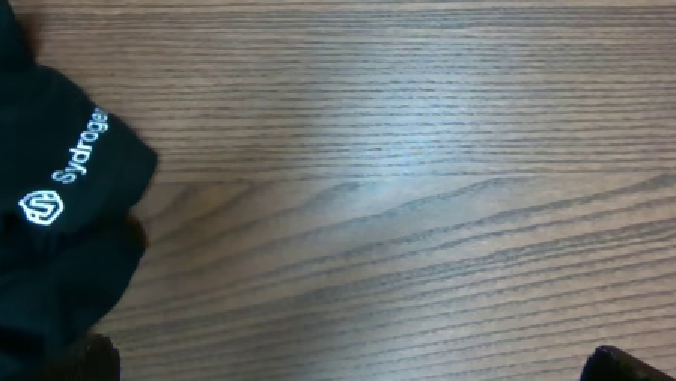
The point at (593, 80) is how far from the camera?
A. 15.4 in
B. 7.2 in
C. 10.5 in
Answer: C.
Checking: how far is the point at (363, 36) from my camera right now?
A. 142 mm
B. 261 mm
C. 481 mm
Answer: B.
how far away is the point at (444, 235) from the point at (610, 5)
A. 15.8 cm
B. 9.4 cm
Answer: A.
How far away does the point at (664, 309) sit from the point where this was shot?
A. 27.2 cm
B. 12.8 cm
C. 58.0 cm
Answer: A.
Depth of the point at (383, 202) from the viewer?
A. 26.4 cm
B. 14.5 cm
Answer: A.
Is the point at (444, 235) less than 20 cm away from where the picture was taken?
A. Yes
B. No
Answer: B.
